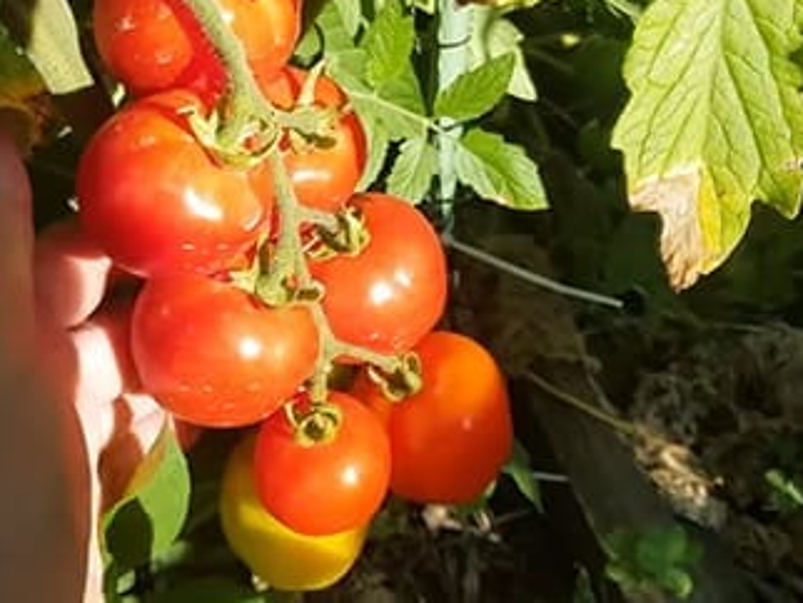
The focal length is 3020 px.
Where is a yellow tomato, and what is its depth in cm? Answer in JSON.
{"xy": [278, 539], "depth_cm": 83.4}
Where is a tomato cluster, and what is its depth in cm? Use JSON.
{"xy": [288, 250], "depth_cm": 70.1}
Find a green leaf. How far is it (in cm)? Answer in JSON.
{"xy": [726, 85], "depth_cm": 67.9}
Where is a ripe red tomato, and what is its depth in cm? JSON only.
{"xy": [165, 21], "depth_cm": 69.2}
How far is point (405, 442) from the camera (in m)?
0.806
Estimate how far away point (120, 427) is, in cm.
85.7
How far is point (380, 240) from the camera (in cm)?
74.0
